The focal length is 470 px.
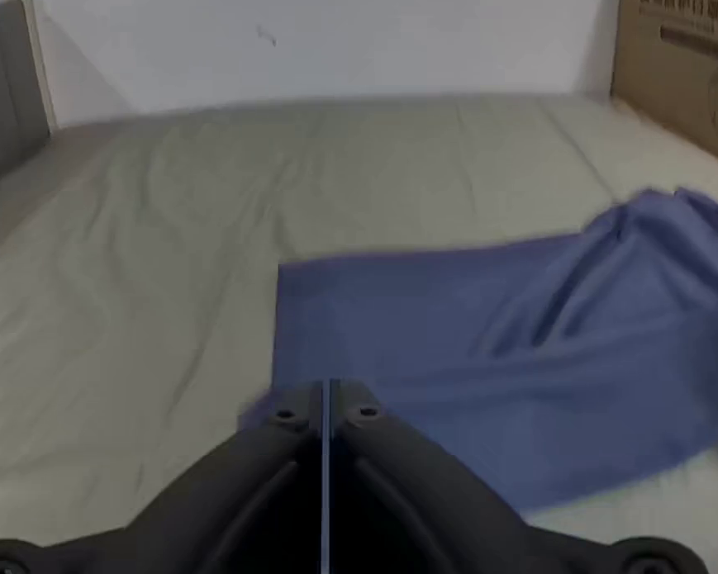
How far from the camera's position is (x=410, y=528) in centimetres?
7.0

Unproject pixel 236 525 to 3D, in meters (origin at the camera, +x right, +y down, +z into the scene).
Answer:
(-0.018, 0.038, 0.067)

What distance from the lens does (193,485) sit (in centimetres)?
7.3

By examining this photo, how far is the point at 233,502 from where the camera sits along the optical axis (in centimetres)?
7.1

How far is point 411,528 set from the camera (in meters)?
0.070

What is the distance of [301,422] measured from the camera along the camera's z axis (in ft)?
0.308

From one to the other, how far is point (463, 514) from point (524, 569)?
14 mm

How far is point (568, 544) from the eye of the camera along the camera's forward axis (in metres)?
0.064

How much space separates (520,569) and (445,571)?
0.034ft

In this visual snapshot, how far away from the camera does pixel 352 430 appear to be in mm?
90

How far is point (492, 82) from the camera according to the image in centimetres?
80.7

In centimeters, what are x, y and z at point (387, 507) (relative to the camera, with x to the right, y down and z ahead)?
(0.5, 3.8, 7.6)

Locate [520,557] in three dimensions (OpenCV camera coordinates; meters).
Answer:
(0.023, 0.039, 0.058)

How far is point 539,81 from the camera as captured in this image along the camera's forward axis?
0.806 metres
